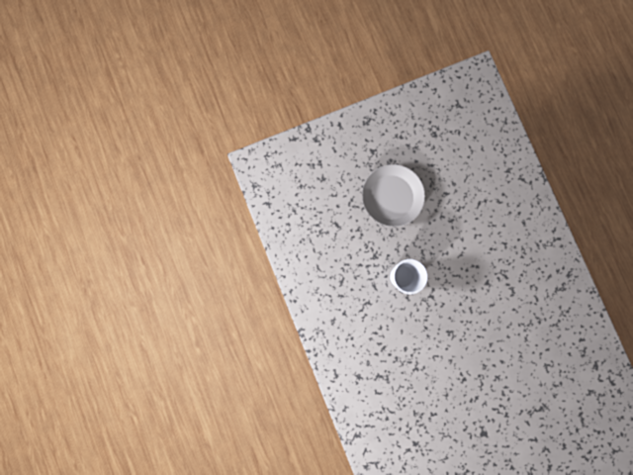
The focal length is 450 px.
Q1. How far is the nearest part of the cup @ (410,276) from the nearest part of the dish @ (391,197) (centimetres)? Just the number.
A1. 8

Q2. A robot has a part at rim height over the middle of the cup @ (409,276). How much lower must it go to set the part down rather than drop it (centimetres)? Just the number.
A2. 8

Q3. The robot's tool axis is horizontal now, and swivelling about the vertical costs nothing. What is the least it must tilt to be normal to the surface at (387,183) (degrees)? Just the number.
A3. 90

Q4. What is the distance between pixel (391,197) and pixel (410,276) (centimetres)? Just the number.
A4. 18

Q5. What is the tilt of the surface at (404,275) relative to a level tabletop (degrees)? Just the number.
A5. 0

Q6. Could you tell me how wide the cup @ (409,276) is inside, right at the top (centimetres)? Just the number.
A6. 7

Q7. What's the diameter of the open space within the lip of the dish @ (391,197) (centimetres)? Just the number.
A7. 14

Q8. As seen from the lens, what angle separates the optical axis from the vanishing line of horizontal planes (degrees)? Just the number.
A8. 85

